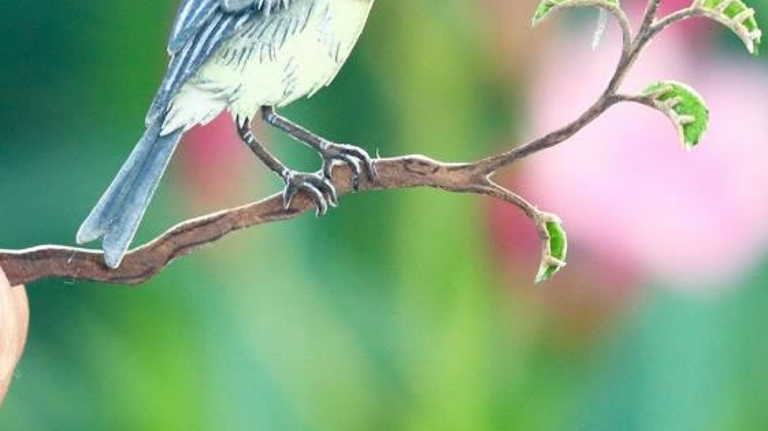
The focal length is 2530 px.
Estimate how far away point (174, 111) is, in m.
0.192
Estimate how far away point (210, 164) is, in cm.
27.9
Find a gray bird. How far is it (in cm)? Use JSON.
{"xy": [275, 29], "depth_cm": 19.1}
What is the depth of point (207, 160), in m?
0.278
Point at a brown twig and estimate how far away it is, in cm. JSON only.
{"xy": [388, 177], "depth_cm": 19.1}
